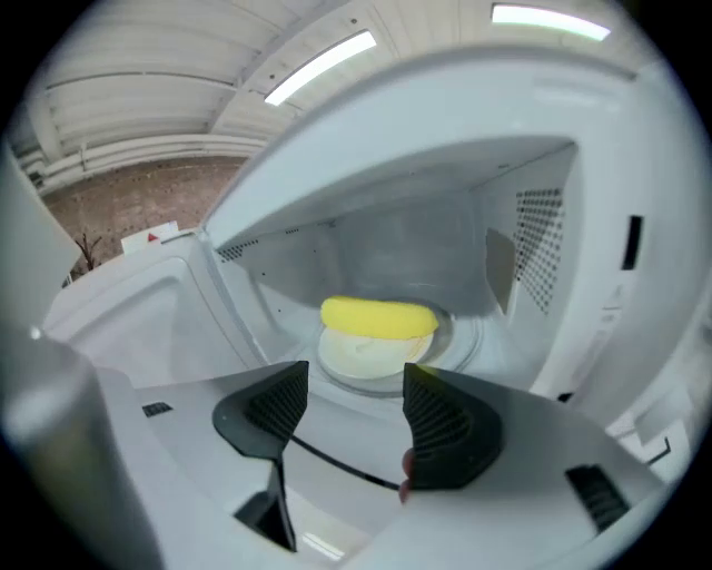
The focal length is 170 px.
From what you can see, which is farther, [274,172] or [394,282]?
[394,282]

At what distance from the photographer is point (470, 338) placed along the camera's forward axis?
0.180 m

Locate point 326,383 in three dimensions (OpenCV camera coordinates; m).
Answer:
(-0.036, 0.124, 0.188)

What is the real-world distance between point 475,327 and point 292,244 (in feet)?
0.995

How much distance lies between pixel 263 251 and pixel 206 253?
78 mm

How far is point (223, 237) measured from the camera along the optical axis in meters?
0.148

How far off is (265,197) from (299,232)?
18.7 centimetres

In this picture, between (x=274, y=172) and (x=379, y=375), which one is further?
(x=379, y=375)

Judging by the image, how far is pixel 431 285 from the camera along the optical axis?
305 mm

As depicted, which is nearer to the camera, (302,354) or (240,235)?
(240,235)

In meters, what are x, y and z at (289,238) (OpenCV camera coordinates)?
(-0.111, -0.075, 0.266)

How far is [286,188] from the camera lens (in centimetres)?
9.3

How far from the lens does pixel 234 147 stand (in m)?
1.671

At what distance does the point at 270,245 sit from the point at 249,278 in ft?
0.199

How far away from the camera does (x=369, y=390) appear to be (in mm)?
165

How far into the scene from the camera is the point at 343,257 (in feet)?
1.265

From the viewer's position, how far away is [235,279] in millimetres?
187

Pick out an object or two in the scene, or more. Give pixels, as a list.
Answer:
- pale round plate (354,360)
- microwave door (121,312)
- perforated vent (540,241)
